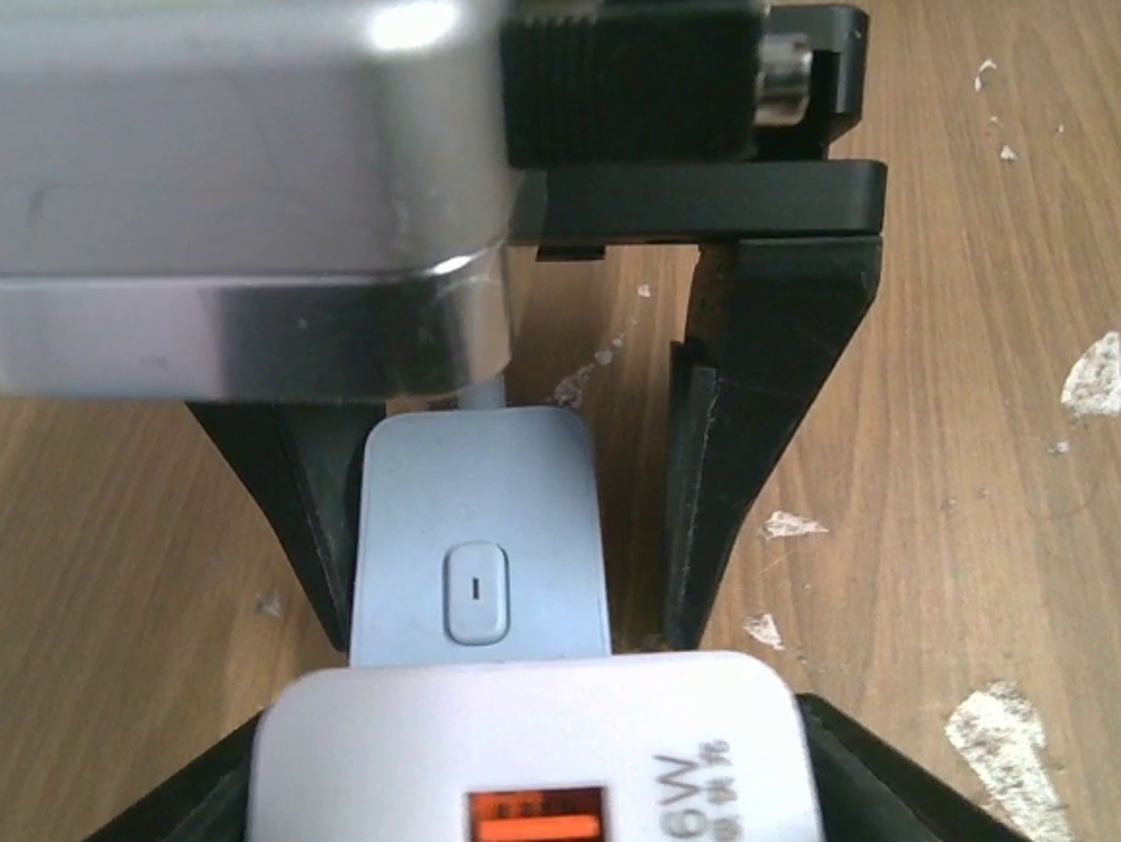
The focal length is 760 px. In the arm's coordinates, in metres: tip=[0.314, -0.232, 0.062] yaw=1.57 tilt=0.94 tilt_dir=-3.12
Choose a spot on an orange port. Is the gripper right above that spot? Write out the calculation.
Orange port: pixel (545, 817)
Where the gripper would land: (546, 746)
Gap right in the picture ≈ 0.001 m
Gap up in the picture ≈ -0.010 m
Picture right, in the arm's axes = (cos(yaw), sin(yaw)) = (cos(1.57), sin(1.57)) = (0.001, 1.000)
Picture up, in the arm's axes = (-sin(yaw), cos(yaw)) = (-1.000, 0.001)
Move = gap right · picture right + gap up · picture up = 0.001 · (0.001, 1.000) + (-0.010) · (-1.000, 0.001) = (0.010, 0.001) m
Goal = tip + move = (0.314, -0.232) + (0.010, 0.001) = (0.324, -0.231) m
Length of the move = √(0.010² + 0.001²) = 0.010 m
Lined up (within 0.02 m)? 0.010 < 0.02, so yes
